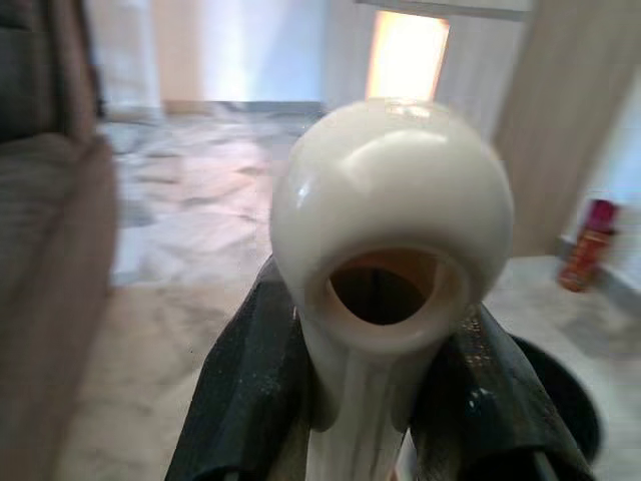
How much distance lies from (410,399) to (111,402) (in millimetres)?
984

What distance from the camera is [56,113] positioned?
793 millimetres

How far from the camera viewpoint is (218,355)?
0.202ft

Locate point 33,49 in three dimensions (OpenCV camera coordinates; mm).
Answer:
(-528, -344, 738)

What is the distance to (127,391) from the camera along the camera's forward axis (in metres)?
0.898

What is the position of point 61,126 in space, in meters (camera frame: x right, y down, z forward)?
(-0.522, -0.223, 0.803)

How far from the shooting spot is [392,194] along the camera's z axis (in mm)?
56

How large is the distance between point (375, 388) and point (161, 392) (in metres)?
0.973

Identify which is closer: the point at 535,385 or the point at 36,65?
the point at 535,385

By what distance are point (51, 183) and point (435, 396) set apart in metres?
0.836

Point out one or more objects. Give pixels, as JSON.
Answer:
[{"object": "broom handle", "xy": [386, 241]}]

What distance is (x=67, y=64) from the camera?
2.656 feet

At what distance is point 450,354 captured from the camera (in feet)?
0.209

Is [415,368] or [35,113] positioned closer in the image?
[415,368]

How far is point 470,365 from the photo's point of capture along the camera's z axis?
0.061 meters

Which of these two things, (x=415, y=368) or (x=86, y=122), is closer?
(x=415, y=368)

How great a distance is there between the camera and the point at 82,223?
769mm

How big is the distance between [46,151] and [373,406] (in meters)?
0.875
